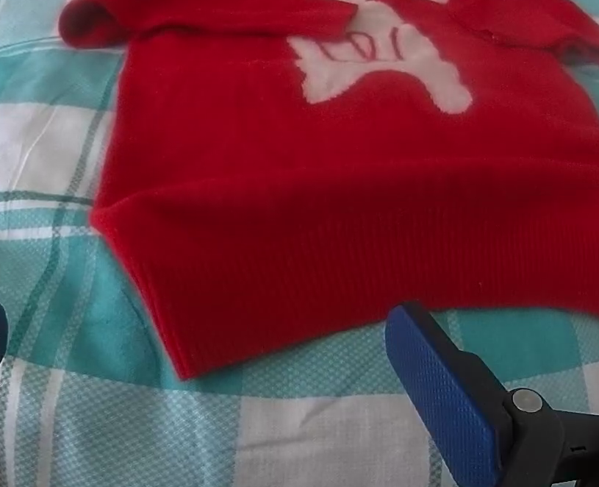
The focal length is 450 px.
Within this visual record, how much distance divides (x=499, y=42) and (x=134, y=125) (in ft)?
0.932

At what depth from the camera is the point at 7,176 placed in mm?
211

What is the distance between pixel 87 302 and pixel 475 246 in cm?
17.8

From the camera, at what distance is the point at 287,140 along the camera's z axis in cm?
24.0

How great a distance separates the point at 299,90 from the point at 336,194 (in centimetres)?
9.1

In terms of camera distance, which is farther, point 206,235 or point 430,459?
point 206,235

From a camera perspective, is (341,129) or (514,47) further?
(514,47)

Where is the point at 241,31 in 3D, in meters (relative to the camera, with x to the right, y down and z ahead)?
(-0.037, -0.147, 0.292)

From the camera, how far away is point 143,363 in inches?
6.62

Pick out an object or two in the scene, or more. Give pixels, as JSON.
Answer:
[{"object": "red sweater", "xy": [355, 155]}]

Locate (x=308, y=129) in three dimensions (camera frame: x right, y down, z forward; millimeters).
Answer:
(6, -61, 243)

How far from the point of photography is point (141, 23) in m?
0.283

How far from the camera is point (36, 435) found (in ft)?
0.480

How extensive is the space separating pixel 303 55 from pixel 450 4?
0.551 ft

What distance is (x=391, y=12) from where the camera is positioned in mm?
325

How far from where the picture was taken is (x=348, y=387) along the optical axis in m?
0.178

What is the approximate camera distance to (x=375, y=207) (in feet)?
0.655
